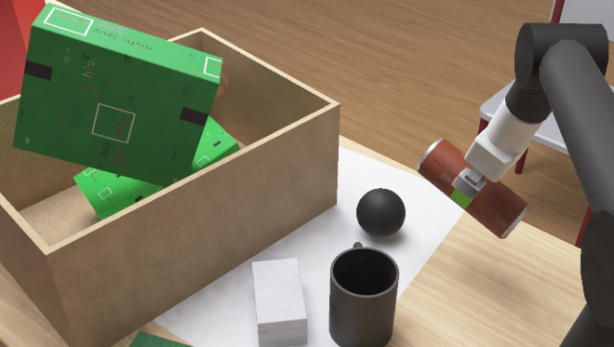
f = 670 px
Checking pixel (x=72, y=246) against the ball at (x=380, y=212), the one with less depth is pixel (x=72, y=246).
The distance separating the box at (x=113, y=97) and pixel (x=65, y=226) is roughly 0.275 meters.
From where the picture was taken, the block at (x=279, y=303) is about 0.757 meters away.
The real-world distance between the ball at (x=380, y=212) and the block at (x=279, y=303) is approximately 0.193 meters.
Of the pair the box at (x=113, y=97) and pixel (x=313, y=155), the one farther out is pixel (x=313, y=155).
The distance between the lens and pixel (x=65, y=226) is 0.923 meters.
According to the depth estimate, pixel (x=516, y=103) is 0.648 meters from the camera.
